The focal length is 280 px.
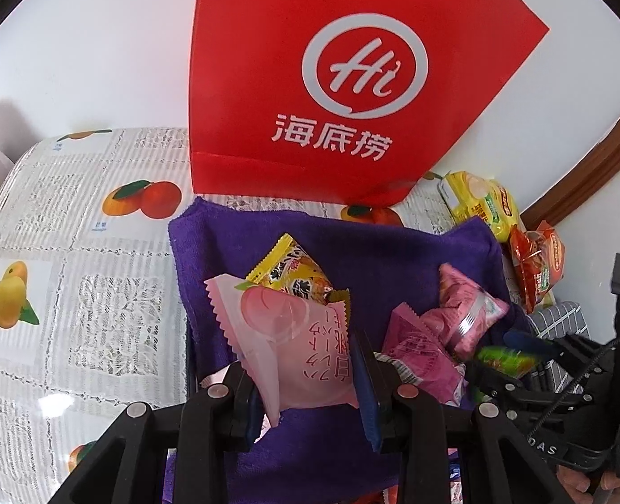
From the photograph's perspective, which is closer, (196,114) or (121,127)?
(196,114)

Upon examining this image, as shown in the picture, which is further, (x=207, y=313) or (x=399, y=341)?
(x=399, y=341)

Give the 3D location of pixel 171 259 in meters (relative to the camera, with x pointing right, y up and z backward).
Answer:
(-0.112, -0.005, -0.203)

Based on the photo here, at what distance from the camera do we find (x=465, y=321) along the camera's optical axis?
7.80 inches

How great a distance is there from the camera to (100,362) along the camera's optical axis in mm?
143

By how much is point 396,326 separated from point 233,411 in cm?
17.7

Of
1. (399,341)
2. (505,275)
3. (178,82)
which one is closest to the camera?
(399,341)

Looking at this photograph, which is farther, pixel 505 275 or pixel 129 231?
pixel 505 275

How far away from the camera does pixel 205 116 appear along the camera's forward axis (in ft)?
0.566

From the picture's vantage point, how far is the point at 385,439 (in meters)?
0.059

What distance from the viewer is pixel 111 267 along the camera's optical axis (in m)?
0.182

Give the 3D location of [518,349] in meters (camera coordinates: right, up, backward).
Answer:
(0.176, -0.079, -0.172)

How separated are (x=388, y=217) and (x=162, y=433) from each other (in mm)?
299

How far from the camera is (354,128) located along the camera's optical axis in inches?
7.65

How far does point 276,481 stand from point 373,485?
0.063m

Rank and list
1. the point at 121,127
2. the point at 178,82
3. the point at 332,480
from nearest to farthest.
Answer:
the point at 332,480 < the point at 178,82 < the point at 121,127

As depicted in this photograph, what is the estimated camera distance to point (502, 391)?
0.411ft

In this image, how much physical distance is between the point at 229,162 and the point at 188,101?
6.8 cm

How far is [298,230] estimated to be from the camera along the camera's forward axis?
22.1 cm

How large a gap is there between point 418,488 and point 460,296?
0.207m

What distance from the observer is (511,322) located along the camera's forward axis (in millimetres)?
241

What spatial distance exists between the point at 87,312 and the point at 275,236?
0.547 ft

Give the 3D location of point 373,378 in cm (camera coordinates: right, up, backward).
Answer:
(2.0, -4.0, -7.9)
